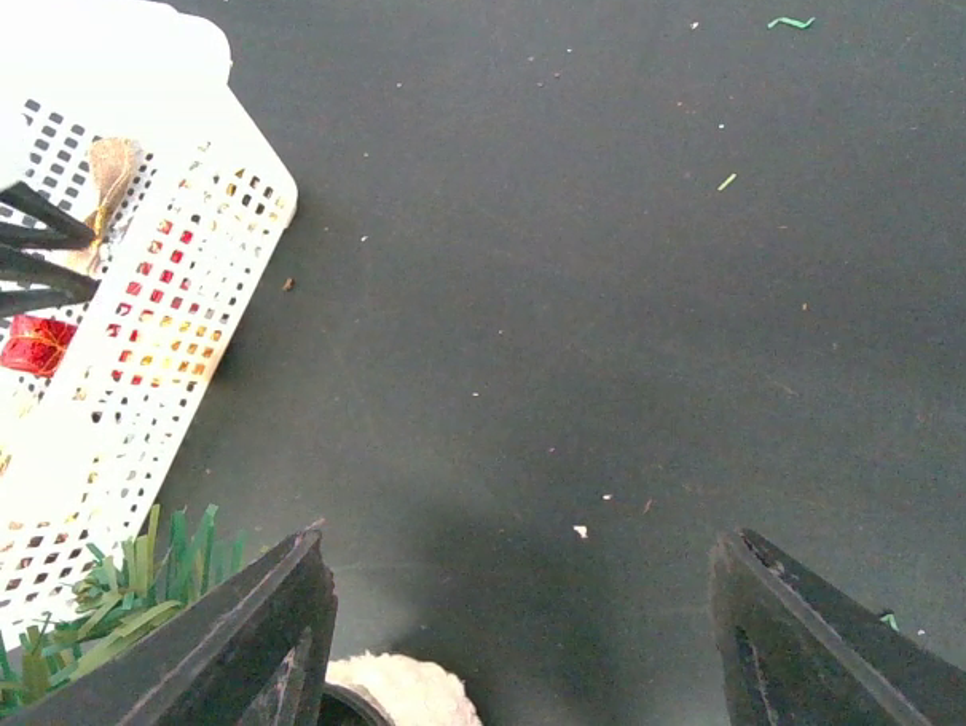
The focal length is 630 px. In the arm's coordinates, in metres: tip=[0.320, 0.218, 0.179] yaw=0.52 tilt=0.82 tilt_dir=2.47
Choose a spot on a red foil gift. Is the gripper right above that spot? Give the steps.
Red foil gift: pixel (37, 343)
Where the gripper would land: (678, 548)
Offset right in the image ≈ -0.371 m
Offset up in the image ≈ 0.117 m
Image right, in the arm's axes = (cos(yaw), sin(yaw)) = (cos(0.52), sin(0.52)) = (0.868, 0.497)
Image up, in the arm's axes = (-sin(yaw), cos(yaw)) = (-0.497, 0.868)
Move = offset right × image right + offset up × image up = -0.371 × (0.868, 0.497) + 0.117 × (-0.497, 0.868) = (-0.380, -0.083) m
Goal = tip + move = (0.320, 0.218) + (-0.380, -0.083) = (-0.060, 0.135) m
Length of the move = √((-0.380)² + (-0.083)²) = 0.389 m
Lined up (within 0.02 m)? 0.389 ≥ 0.02, so no
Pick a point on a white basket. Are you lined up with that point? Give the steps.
White basket: pixel (139, 72)
Where the gripper would land: (678, 548)
Offset right in the image ≈ -0.255 m
Offset up in the image ≈ 0.245 m
Image right, in the arm's axes = (cos(yaw), sin(yaw)) = (cos(0.52), sin(0.52)) = (0.868, 0.497)
Image up, in the arm's axes = (-sin(yaw), cos(yaw)) = (-0.497, 0.868)
Move = offset right × image right + offset up × image up = -0.255 × (0.868, 0.497) + 0.245 × (-0.497, 0.868) = (-0.343, 0.086) m
Goal = tip + move = (0.320, 0.218) + (-0.343, 0.086) = (-0.023, 0.304) m
Length of the move = √((-0.343)² + 0.086²) = 0.354 m
Lined up (within 0.02 m)? 0.354 ≥ 0.02, so no
